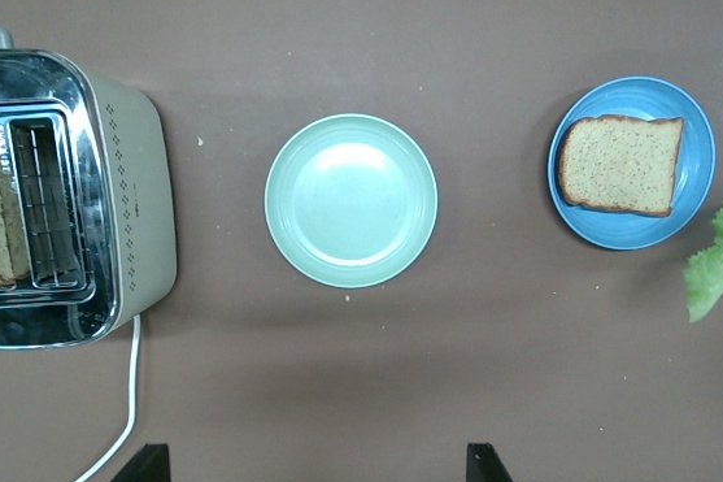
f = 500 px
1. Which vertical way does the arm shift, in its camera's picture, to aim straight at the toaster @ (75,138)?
up
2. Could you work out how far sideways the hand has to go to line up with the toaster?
left 214mm
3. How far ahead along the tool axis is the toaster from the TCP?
253mm
